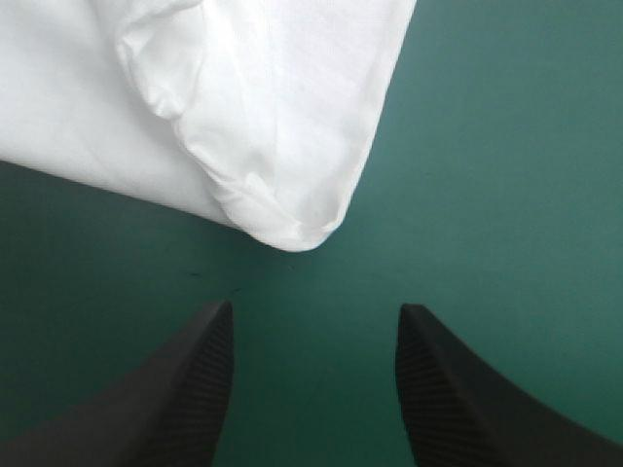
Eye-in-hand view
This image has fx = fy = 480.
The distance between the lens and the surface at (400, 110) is 21.7 centimetres.
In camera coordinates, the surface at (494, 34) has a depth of 21.7 centimetres.
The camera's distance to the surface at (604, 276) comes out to 24.1 centimetres.
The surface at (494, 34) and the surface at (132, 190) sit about 17.1 centimetres from each other.
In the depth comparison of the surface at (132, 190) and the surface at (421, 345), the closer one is the surface at (421, 345).
